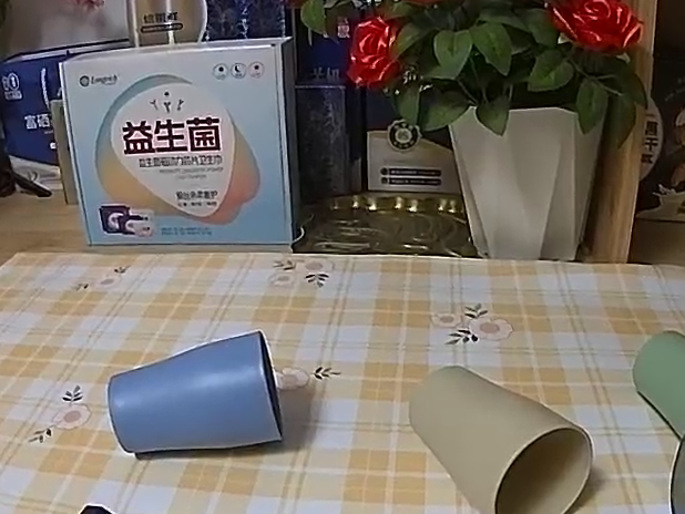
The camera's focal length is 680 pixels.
### If the camera focused exactly on the blue cup located at (210, 398), would the boxed product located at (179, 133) be blurred because it lies behind the focus or in front of the focus?
Behind the focus.

### After a quarter turn counterclockwise, is the boxed product below or above the beige cup located at (504, 448)?
Below.

### Reading this photo left to right like a line of text, which comes first, the beige cup located at (504, 448) or the blue cup located at (210, 398)?
The blue cup.

### Using a camera frame where z increases straight out from the lens, is the z value of the beige cup located at (504, 448) larger than that of the boxed product?
No.

### Where, right or left, would the boxed product be in a left-right mirrored copy of the picture?
Right.

### Sweeping sideways from the photo's centre, which direction gets you to the edge without ever passing the blue cup located at (210, 398), right or left?
Right.

